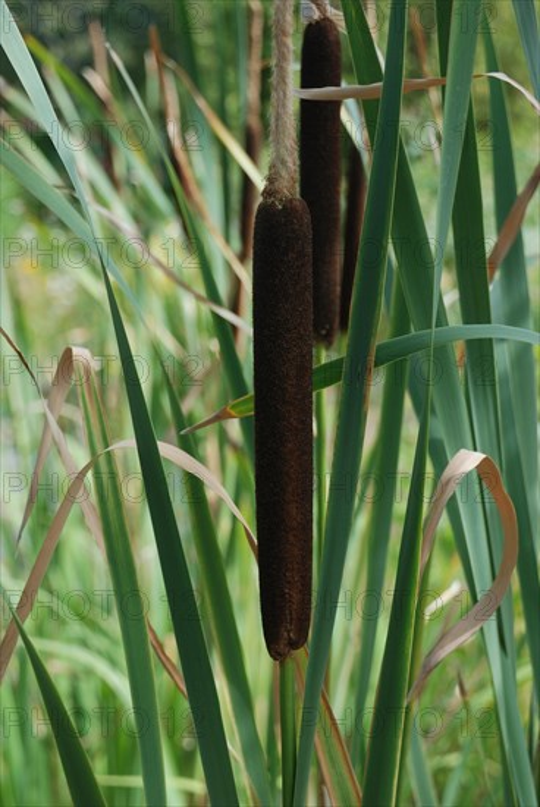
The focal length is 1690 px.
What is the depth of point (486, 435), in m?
0.769
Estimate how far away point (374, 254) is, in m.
0.664
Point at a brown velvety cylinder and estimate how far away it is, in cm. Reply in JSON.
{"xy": [283, 418], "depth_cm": 66.8}
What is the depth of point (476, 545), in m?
0.766
